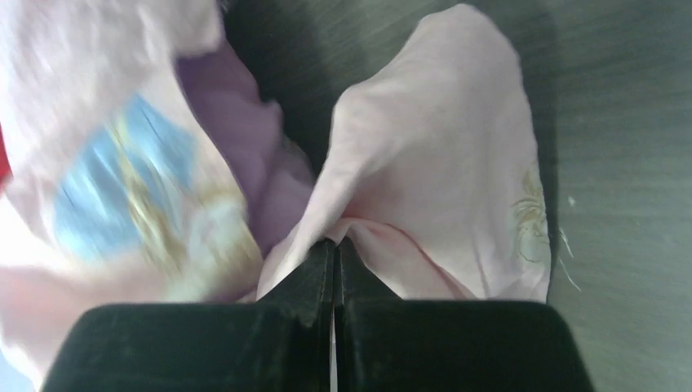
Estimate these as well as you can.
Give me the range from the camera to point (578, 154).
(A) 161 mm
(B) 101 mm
A

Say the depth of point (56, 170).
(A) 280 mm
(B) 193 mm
B

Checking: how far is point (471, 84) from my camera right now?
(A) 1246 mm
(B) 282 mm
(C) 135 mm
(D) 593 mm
C

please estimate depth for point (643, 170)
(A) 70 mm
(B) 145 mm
B

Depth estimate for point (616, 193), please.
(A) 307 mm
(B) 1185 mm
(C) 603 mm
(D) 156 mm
D

